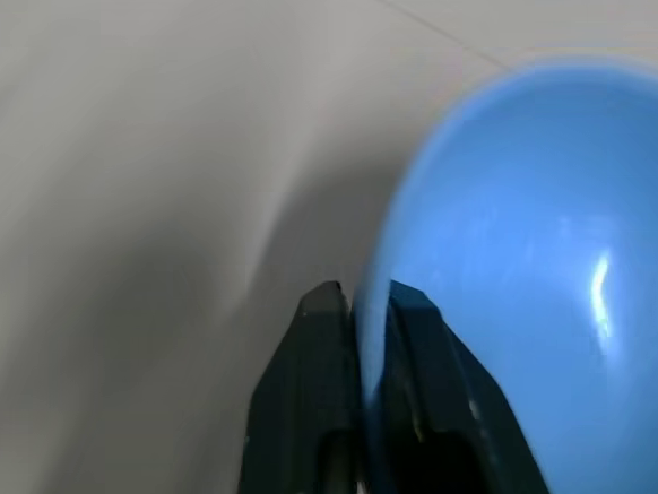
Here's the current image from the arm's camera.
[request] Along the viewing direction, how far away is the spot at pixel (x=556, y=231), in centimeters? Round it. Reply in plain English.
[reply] The depth of the spot at pixel (x=556, y=231) is 13 centimeters.
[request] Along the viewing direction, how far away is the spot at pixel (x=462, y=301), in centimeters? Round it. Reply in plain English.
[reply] The depth of the spot at pixel (x=462, y=301) is 12 centimeters.
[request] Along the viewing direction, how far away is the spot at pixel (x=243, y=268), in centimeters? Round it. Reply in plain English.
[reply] The depth of the spot at pixel (x=243, y=268) is 13 centimeters.
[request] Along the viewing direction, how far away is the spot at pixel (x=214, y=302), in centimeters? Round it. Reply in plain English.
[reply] The depth of the spot at pixel (x=214, y=302) is 12 centimeters.
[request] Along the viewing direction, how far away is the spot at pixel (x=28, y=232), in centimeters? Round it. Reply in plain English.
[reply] The depth of the spot at pixel (x=28, y=232) is 12 centimeters.
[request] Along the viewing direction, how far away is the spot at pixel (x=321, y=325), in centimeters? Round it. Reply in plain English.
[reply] The depth of the spot at pixel (x=321, y=325) is 7 centimeters.
